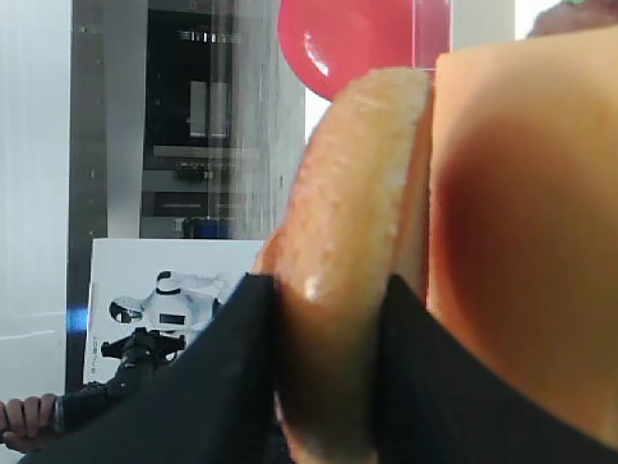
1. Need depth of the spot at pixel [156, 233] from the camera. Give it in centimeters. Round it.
673 cm
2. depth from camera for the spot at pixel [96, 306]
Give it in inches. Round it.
102 in
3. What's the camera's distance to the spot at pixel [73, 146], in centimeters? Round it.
599 cm
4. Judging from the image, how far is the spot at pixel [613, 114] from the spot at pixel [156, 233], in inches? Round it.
269 in
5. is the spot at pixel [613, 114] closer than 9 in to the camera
yes
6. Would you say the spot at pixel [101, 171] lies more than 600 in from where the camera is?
no
